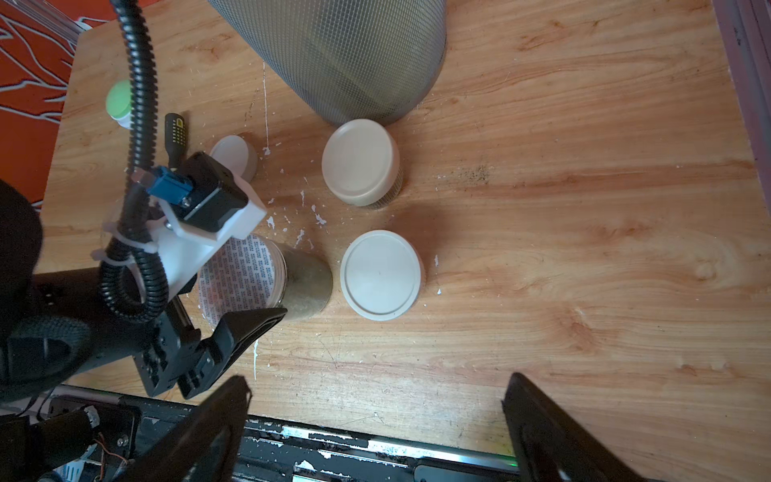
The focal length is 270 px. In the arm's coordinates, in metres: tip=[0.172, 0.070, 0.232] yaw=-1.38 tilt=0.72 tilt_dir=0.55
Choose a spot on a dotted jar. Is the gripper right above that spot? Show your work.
Dotted jar: pixel (241, 276)
Going straight down, the gripper lands at: (437, 324)
Offset right in the image ≈ -0.155 m
Offset up in the image ≈ 0.044 m
Image right, in the arm's axes = (cos(yaw), sin(yaw)) = (cos(-1.38), sin(-1.38)) = (0.190, -0.982)
Image up, in the arm's axes = (-sin(yaw), cos(yaw)) = (0.982, 0.190)
Move = offset right * image right + offset up * image up = -0.155 * (0.190, -0.982) + 0.044 * (0.982, 0.190) = (0.014, 0.161) m
Goal = tip + move = (0.172, 0.070) + (0.014, 0.161) = (0.186, 0.231) m
Length of the move = sqrt(0.014^2 + 0.161^2) = 0.162 m
Lined up (within 0.02 m)? 0.162 >= 0.02, so no
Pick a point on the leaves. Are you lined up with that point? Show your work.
Leaves: pixel (308, 283)
Going straight down, the gripper lands at: (437, 324)
Offset right in the image ≈ -0.123 m
Offset up in the image ≈ 0.040 m
Image right, in the arm's axes = (cos(yaw), sin(yaw)) = (cos(-1.38), sin(-1.38)) = (0.190, -0.982)
Image up, in the arm's axes = (-sin(yaw), cos(yaw)) = (0.982, 0.190)
Move = offset right * image right + offset up * image up = -0.123 * (0.190, -0.982) + 0.040 * (0.982, 0.190) = (0.016, 0.128) m
Goal = tip + move = (0.172, 0.070) + (0.016, 0.128) = (0.188, 0.198) m
Length of the move = sqrt(0.016^2 + 0.128^2) = 0.129 m
Lined up (within 0.02 m)? 0.129 >= 0.02, so no
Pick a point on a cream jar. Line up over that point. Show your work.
Cream jar: pixel (379, 276)
Going straight down, the gripper lands at: (437, 324)
Offset right in the image ≈ -0.045 m
Offset up in the image ≈ 0.046 m
Image right, in the arm's axes = (cos(yaw), sin(yaw)) = (cos(-1.38), sin(-1.38)) = (0.190, -0.982)
Image up, in the arm's axes = (-sin(yaw), cos(yaw)) = (0.982, 0.190)
Move = offset right * image right + offset up * image up = -0.045 * (0.190, -0.982) + 0.046 * (0.982, 0.190) = (0.037, 0.053) m
Goal = tip + move = (0.172, 0.070) + (0.037, 0.053) = (0.209, 0.123) m
Length of the move = sqrt(0.037^2 + 0.053^2) = 0.065 m
Lined up to begin with (within 0.02 m)? 0.065 >= 0.02, so no
